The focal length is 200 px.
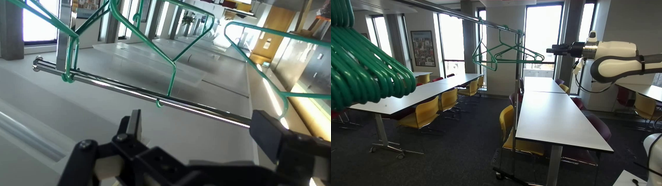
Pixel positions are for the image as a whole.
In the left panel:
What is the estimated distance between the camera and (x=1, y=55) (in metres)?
3.327

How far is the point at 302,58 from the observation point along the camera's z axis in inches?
260.31

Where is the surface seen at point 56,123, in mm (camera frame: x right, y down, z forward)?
(-856, 243, 1536)

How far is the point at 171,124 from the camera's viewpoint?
9.487 feet

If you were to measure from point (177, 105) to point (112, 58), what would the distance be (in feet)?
16.240

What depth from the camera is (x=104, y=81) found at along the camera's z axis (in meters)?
0.460

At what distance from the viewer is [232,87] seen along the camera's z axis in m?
5.326

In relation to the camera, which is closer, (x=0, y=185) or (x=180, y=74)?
(x=0, y=185)

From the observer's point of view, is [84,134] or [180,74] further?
[180,74]

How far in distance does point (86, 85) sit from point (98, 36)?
2.832 meters

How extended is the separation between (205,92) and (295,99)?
93.24 inches

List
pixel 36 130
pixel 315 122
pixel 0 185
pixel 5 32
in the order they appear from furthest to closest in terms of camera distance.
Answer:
pixel 315 122, pixel 5 32, pixel 36 130, pixel 0 185

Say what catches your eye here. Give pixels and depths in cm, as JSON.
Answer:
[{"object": "rack rail", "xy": [123, 89], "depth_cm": 45.8}]

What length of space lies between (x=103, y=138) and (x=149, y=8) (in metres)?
6.642

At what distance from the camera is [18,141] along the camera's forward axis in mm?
1287

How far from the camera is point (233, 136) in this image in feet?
10.030

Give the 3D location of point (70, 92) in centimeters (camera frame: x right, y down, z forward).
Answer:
(-142.0, 0.2, 291.4)

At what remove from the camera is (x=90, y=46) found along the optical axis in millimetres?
5400
